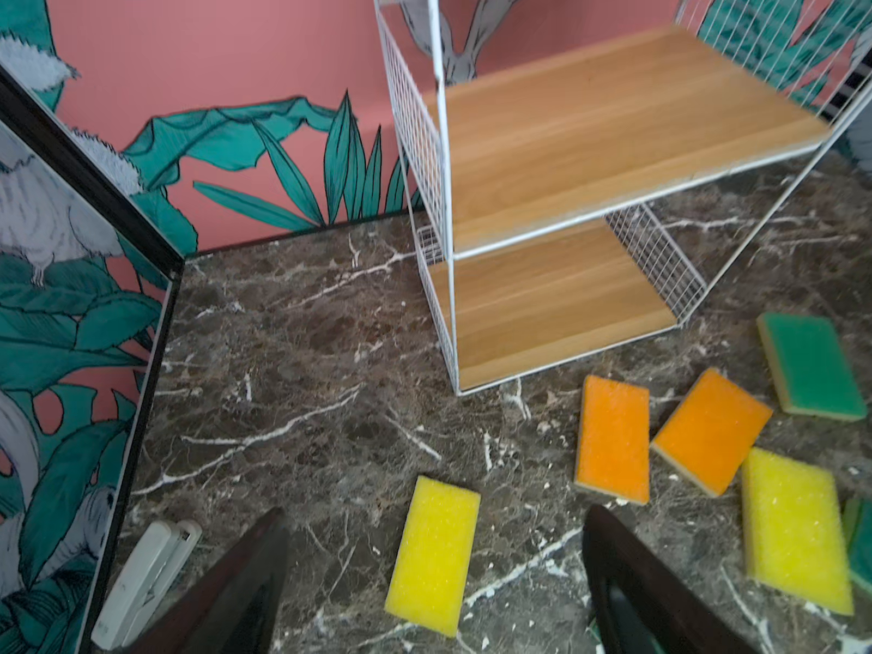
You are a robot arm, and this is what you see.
(1) Before grasping the yellow rectangular foam sponge at (427, 589), what lateral and vertical alignment move is needed? Reply in plain English.
Solution: Needs 0.2 cm to the left and 28.1 cm down to point at the yellow rectangular foam sponge at (427, 589).
(2) From the tips of the fingers, how far forward along the approach axis is the yellow rectangular foam sponge at (427, 589)? Tell me briefly.
Solution: About 13.9 cm.
(3) tcp to the rectangular orange sponge at (612, 471) along the approach axis, how far
Tell me briefly.
Solution: 21.2 cm.
(4) Give the horizontal offset in the image from the fingertips to the rectangular orange sponge at (612, 471). Tell me briefly.
Solution: Around 19.2 cm to the right.
